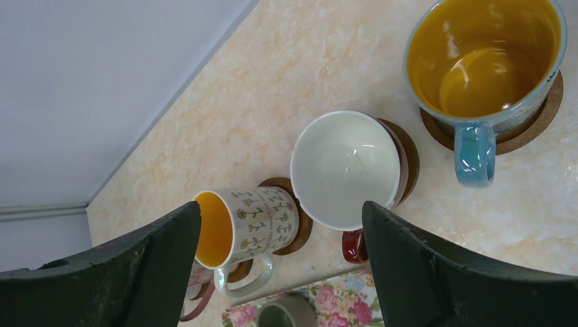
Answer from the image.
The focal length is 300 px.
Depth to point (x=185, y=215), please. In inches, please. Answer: 4.9 in
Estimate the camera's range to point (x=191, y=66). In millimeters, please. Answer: 570 mm
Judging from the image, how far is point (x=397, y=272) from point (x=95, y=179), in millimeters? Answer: 917 mm
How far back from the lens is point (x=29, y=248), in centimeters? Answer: 79.8 cm
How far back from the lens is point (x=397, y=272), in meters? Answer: 0.103 m
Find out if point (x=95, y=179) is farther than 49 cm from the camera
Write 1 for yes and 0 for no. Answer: 1
